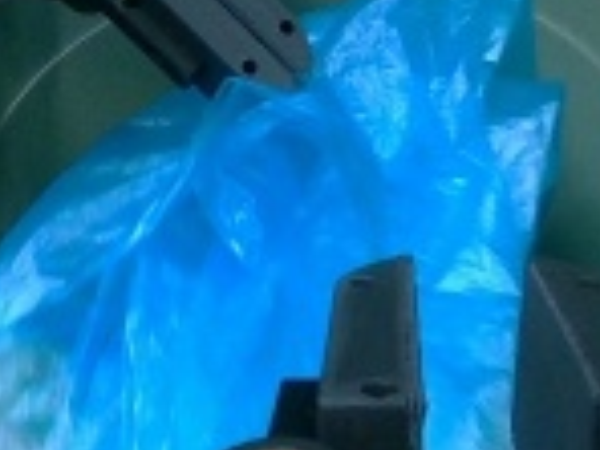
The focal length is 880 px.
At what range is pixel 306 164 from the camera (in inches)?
7.76

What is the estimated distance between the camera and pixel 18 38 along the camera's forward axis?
27.7cm

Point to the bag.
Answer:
[192, 297]

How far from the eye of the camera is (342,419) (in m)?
0.074

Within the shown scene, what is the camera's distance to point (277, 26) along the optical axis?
0.207m

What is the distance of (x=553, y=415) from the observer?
0.088 meters

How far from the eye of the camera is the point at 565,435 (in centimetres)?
8.3

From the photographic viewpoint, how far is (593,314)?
9.1cm
